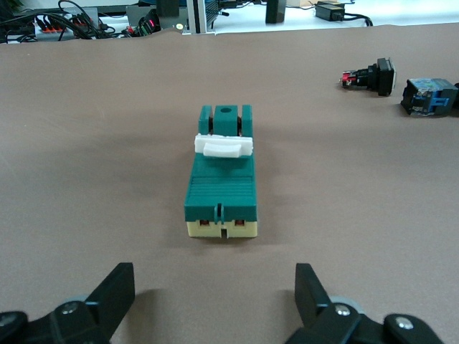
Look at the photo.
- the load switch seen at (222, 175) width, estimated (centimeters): 4.2
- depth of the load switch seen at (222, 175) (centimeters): 18.1
